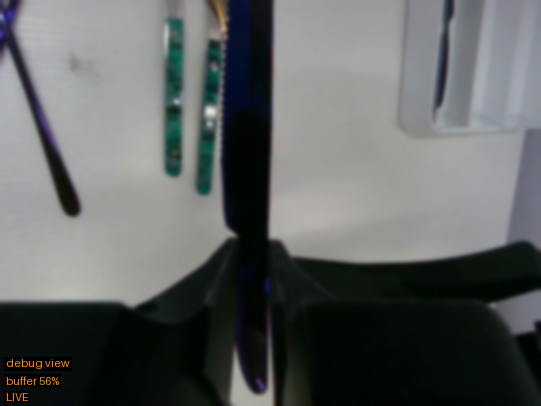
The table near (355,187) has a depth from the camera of thirty-seven centimetres.
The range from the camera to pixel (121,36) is twenty-three centimetres.
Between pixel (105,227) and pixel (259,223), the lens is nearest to pixel (259,223).
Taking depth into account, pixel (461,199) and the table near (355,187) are twenty-one centimetres apart.
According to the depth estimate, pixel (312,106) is thirty-two centimetres from the camera.
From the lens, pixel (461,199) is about forty-seven centimetres away.
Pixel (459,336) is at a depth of three centimetres.
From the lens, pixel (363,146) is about thirty-six centimetres away.
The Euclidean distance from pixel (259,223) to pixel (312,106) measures twenty-two centimetres.
